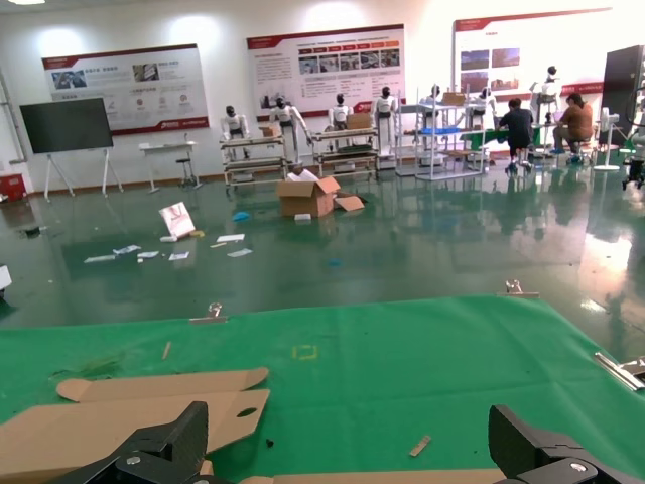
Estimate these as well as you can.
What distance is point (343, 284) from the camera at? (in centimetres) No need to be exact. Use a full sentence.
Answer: The depth of point (343, 284) is 295 cm.
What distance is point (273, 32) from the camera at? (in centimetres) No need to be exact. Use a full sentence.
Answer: The depth of point (273, 32) is 625 cm.
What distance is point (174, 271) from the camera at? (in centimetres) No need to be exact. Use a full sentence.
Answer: The depth of point (174, 271) is 345 cm.
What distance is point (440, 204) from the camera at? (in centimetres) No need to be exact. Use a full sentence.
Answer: The depth of point (440, 204) is 502 cm.
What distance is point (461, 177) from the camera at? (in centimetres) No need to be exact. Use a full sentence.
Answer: The depth of point (461, 177) is 639 cm.
